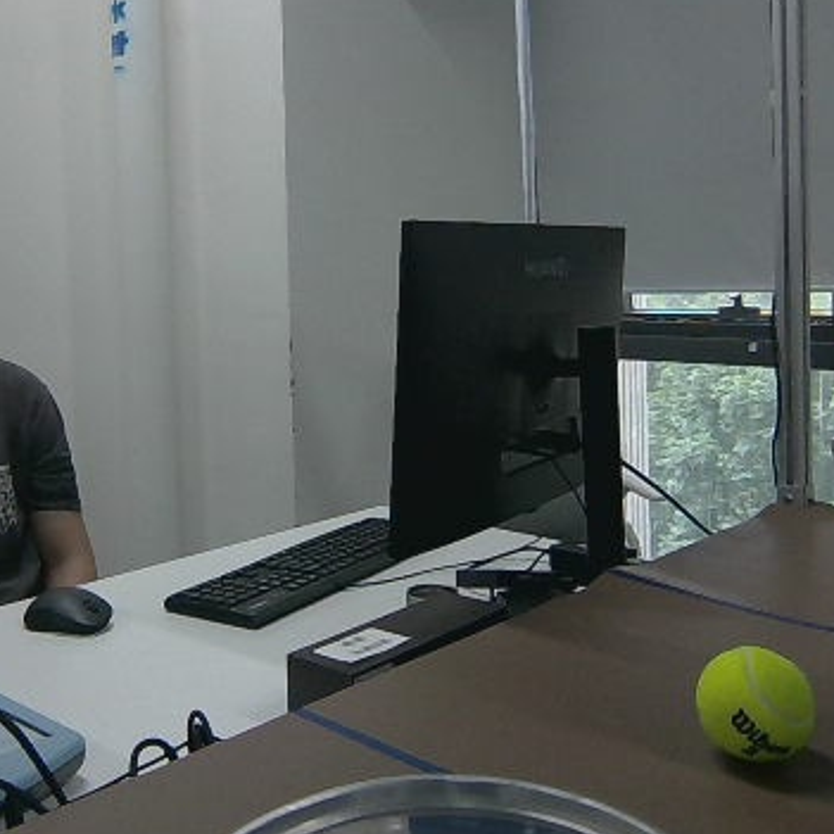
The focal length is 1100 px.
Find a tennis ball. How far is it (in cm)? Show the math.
Position in the image: (754, 699)
Opposite edges: (697, 704), (813, 704)
Size in pixels = 813 - 697 = 116 px
Real size: about 6.7 cm
Distance from the camera = focal length * real size / size in pixels = 1100 * 6.7 / 116 = 63.5 cm
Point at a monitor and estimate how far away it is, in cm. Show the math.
Position in the image: (495, 402)
Opposite edges: (505, 521), (515, 224)
Size in pixels = sqrt((515 - 505)^2 + (521 - 224)^2) = 297 px
Real size: about 31.8 cm
Distance from the camera = focal length * real size / size in pixels = 1100 * 31.8 / 297 = 117.8 cm
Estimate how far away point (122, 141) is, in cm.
261.9
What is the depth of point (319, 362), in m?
2.530
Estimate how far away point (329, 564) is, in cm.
143.1
